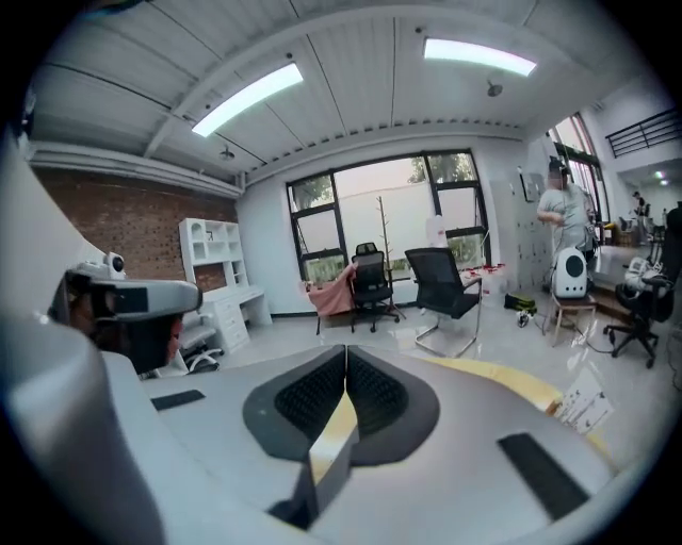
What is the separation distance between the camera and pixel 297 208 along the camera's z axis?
303.8cm

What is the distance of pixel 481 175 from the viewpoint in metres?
2.067

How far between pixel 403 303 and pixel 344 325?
101.9 cm

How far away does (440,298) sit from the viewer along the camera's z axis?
129.0 cm

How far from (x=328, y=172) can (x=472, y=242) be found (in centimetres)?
295.2

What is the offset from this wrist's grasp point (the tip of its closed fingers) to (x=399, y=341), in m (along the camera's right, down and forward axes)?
(0.625, 0.763, 1.577)

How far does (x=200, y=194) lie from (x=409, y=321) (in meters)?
4.010

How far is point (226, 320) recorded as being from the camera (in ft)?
6.057

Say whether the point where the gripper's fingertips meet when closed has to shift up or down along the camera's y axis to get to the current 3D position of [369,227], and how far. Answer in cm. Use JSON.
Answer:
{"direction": "up", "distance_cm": 80.5}

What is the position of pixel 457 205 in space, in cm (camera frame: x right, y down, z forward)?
(200.4, -112.2, 240.4)

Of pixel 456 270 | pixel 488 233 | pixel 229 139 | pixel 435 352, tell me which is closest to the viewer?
pixel 456 270

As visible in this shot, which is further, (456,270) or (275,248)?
(275,248)

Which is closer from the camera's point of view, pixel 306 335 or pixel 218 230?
pixel 306 335

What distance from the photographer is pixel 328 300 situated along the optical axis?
2.089 meters

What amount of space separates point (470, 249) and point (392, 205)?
1.644 m

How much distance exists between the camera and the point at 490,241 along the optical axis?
2.245 meters

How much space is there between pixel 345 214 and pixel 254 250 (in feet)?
6.420

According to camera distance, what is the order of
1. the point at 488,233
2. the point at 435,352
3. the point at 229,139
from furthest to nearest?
the point at 488,233, the point at 229,139, the point at 435,352

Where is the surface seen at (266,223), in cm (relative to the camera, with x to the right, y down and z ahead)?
(-149.7, -89.6, 288.0)

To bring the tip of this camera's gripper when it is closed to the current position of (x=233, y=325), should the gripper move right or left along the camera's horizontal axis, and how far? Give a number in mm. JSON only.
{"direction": "left", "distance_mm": 1561}

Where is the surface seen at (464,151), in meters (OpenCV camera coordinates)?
(2.174, -2.141, 2.132)

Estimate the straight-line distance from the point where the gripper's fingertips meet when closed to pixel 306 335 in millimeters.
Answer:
2309

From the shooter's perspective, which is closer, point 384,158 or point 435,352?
point 435,352

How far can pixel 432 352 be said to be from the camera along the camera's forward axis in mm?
1352

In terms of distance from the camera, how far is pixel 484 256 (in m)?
2.374

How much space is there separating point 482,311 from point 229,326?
3461mm

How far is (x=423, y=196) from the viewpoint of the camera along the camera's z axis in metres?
2.504
